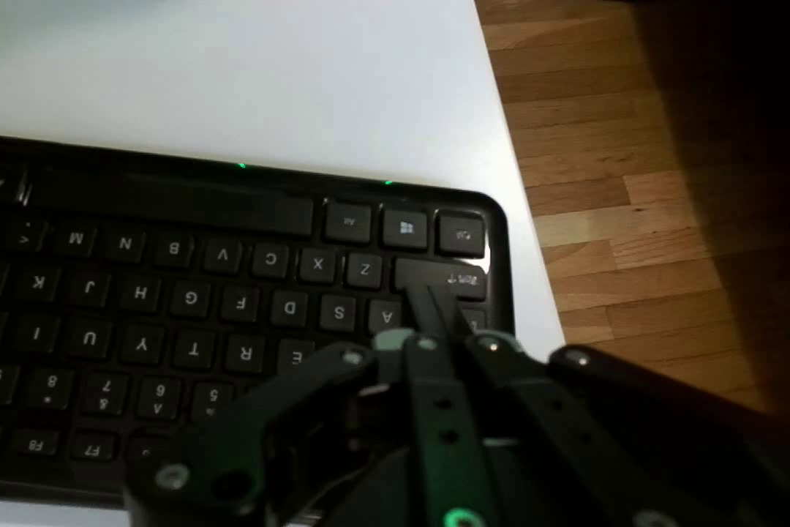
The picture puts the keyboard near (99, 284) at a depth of 0.205 metres.
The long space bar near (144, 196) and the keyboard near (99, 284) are 0.040 metres apart.
